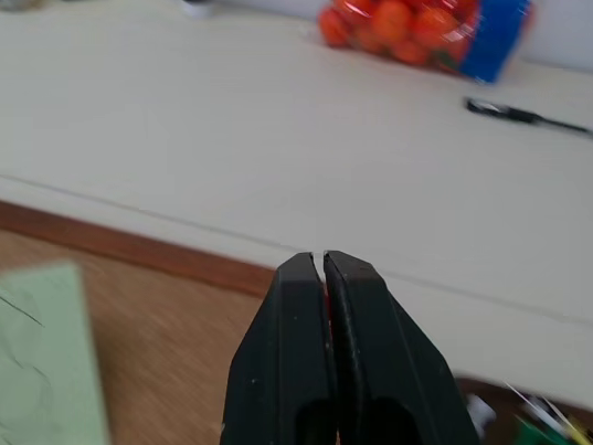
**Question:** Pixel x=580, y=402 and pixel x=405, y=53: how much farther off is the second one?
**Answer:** 27.1 centimeters

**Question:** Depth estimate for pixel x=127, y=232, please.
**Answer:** 21.7 centimeters

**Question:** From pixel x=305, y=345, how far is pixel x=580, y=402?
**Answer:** 18.8 centimeters

